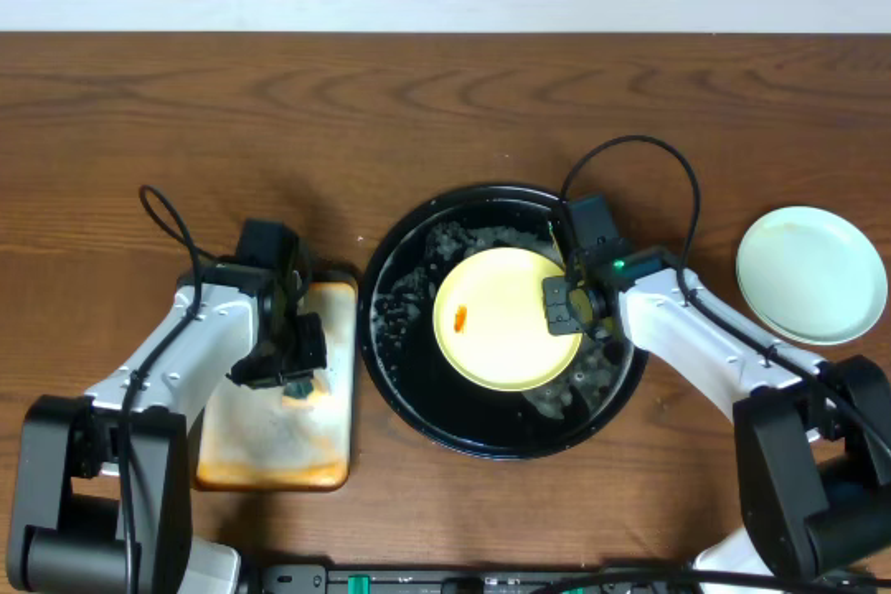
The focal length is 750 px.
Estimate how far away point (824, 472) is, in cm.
48.1
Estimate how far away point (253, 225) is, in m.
0.725
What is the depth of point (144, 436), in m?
0.442
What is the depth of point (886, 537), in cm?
45.9
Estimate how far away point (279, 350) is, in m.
0.755
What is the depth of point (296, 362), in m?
0.800
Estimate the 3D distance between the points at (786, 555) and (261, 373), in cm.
52.4
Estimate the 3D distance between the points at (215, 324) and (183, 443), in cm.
12.9
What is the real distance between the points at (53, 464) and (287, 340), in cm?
33.4
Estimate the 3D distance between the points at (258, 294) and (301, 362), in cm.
18.7
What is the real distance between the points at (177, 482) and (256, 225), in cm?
32.1
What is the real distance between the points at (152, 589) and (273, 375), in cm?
36.9
